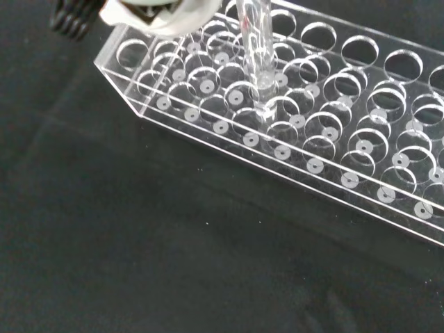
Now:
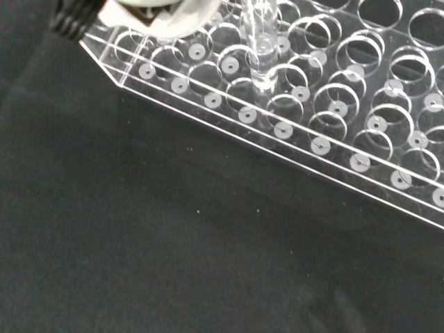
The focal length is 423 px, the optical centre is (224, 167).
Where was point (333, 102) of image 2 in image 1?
[324, 128]
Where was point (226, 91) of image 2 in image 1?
[232, 119]
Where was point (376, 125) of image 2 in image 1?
[363, 148]
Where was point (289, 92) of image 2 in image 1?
[286, 119]
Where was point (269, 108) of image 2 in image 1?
[269, 133]
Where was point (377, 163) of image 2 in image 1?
[364, 180]
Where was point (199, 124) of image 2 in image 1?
[209, 148]
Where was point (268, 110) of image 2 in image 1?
[269, 135]
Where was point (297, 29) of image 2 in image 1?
[293, 66]
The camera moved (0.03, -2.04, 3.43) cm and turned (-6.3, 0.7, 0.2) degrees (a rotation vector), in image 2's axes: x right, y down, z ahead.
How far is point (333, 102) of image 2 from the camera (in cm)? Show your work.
In image 1: (324, 128)
Lens distortion: small
With the camera's turn undone = (324, 128) rotated by (6.3, -0.7, -0.2) degrees = (320, 80)
Disparity in y = 80 − 102 = -22 px
Pixels from centre = 80 − 167 = -87 px
Depth = (focal length × move down − pixels from centre × move ahead) / disparity = (423 × (-2.04) − (-87) × 3.43) / (-22) = (-862.92 − (-298.41)) / (-22) = -564.51 / (-22) = 25.7 cm
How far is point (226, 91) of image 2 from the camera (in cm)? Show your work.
In image 1: (232, 119)
Lens distortion: small
With the camera's turn undone = (232, 119) rotated by (6.3, -0.7, -0.2) degrees = (227, 71)
Disparity in y = 71 − 91 = -20 px
Pixels from centre = 71 − 167 = -96 px
Depth = (focal length × move down − pixels from centre × move ahead) / disparity = (423 × (-2.04) − (-96) × 3.43) / (-20) = (-862.92 − (-329.28)) / (-20) = -533.64 / (-20) = 26.7 cm
